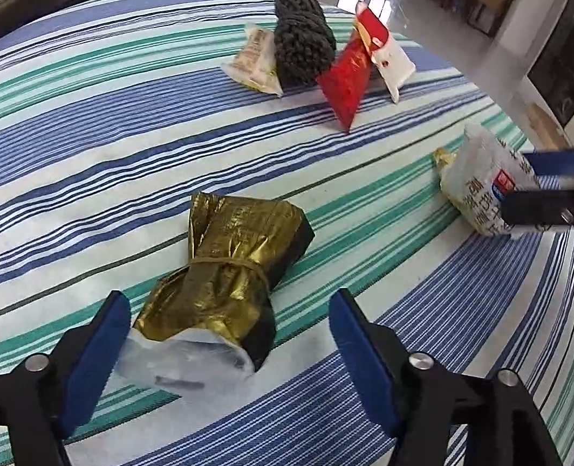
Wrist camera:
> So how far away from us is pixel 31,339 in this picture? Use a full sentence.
Seen from the camera, pixel 31,339 lies at a depth of 9.8 centimeters.
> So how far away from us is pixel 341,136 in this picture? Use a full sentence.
Seen from the camera, pixel 341,136 lies at a depth of 21.1 centimeters.
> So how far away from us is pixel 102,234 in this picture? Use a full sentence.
Seen from the camera, pixel 102,234 lies at a depth of 13.2 centimeters.
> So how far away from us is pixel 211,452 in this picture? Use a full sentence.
Seen from the camera, pixel 211,452 lies at a depth of 9.9 centimeters.
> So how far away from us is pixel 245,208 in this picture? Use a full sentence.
Seen from the camera, pixel 245,208 lies at a depth of 13.2 centimeters.
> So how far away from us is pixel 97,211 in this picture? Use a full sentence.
Seen from the camera, pixel 97,211 lies at a depth of 13.7 centimeters.
